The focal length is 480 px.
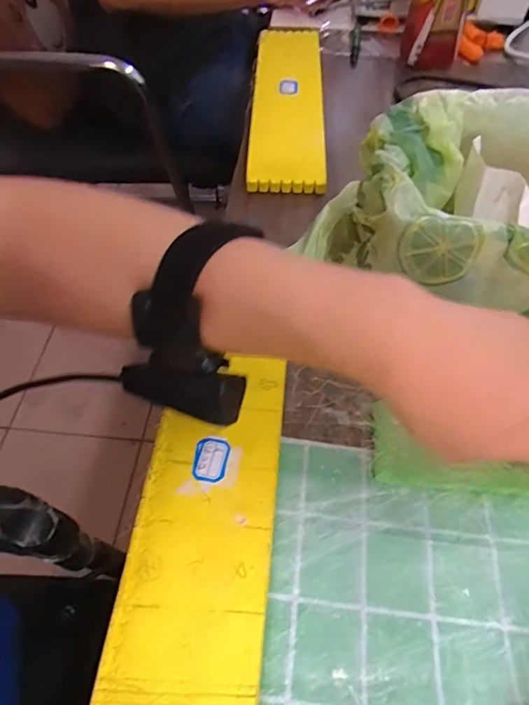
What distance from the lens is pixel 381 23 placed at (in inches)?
28.19

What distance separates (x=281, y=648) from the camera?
259 millimetres

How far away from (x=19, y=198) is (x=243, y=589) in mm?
240

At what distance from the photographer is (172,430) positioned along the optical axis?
0.325 m

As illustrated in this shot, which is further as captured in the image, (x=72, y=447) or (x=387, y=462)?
(x=72, y=447)

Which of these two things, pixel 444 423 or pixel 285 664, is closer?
pixel 444 423

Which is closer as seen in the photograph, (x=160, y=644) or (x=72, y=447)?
(x=160, y=644)

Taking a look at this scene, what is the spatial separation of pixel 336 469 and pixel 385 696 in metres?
0.122

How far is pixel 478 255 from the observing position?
11.76 inches

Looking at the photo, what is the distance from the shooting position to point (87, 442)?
3.526ft

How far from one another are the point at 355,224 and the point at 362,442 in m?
0.174

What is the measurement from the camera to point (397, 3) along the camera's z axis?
69.2 centimetres

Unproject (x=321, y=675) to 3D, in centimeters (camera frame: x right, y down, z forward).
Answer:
(3.0, 16.9, 25.2)

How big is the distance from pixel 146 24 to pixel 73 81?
151 millimetres

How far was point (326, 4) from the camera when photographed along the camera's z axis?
29.62 inches

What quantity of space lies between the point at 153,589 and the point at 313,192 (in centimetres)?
38.5

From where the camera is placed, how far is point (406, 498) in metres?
0.303

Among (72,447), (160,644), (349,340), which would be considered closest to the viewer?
(349,340)

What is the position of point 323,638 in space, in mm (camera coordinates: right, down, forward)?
(32, 155, 262)

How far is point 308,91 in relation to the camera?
1.861 ft

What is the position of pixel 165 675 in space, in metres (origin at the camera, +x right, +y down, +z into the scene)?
(-0.050, 0.162, 0.242)

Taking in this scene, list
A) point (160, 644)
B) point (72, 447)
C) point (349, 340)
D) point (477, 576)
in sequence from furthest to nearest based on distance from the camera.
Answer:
point (72, 447)
point (477, 576)
point (160, 644)
point (349, 340)

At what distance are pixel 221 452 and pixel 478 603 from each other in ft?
0.564
